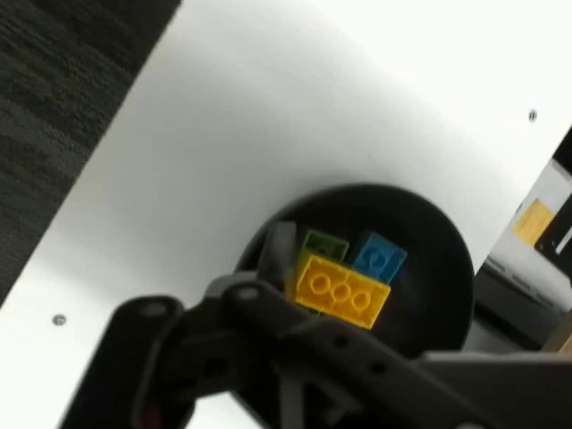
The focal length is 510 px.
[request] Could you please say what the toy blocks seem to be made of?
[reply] Hard, shiny plastic
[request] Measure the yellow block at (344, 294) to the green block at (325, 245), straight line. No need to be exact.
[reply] 4 cm
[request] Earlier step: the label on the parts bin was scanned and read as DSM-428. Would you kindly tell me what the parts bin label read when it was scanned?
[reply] DSM-428
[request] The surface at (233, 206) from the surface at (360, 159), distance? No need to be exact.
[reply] 10 cm
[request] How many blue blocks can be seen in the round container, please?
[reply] There is one blue block in the container.
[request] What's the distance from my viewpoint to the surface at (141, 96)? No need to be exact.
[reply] 33 cm
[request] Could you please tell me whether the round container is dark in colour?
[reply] Yes, the round container is dark in colour.
